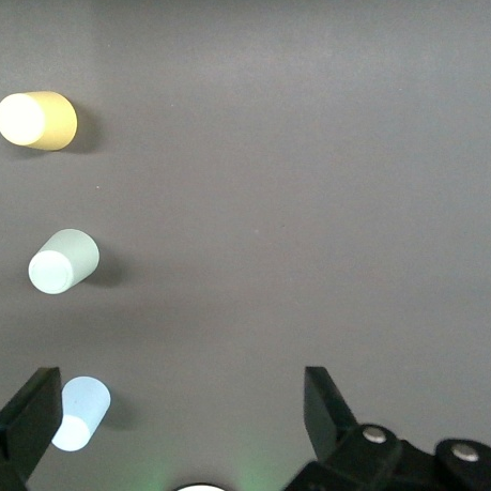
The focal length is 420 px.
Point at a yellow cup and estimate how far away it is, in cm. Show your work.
Location: (33, 119)
Edge pixels: (36, 92), (36, 148)
Span in the image = 148 − 92 = 56 px
Real span ≈ 6.4 cm
Depth = focal length × real span ÷ span in the image = 420 × 6.4 ÷ 56 = 48.0 cm
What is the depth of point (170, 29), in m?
0.52
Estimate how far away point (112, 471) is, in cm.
67.6
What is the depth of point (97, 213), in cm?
57.3
